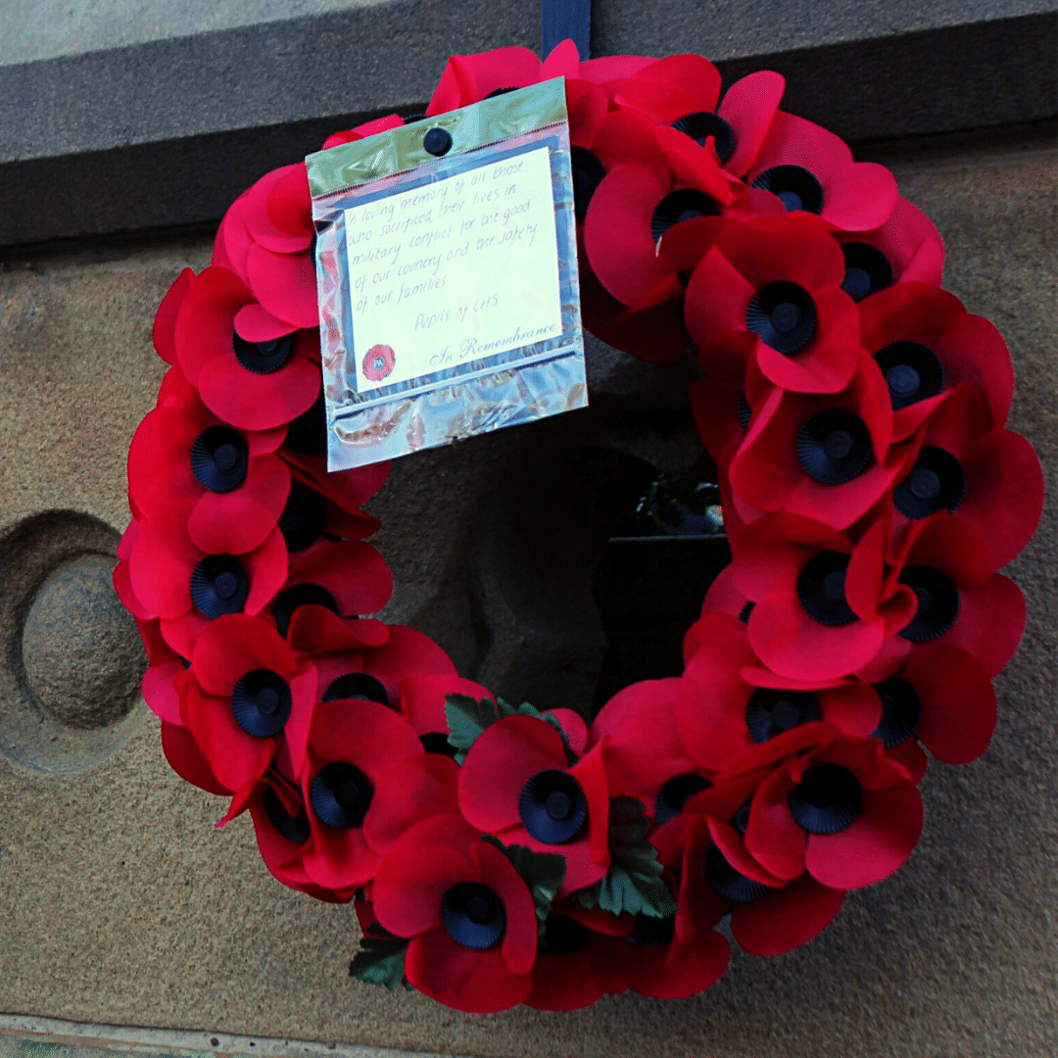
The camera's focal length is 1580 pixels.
97 centimeters wide hole, the poppy wreath seen at (766, 649) pass or not
Yes or no? yes
8 centimeters wide hole, the memorial card seen at (447, 278) pass or not
Yes or no? no
22 centimeters wide hole, the handwritten note seen at (453, 269) pass or not
Yes or no? yes
What's the camera depth reading for the memorial card seen at (447, 278) (cm)? around 75.9 centimeters
What is the distance between the camera and the red poppy flower seen at (756, 699) (cm)? around 71.2 centimeters
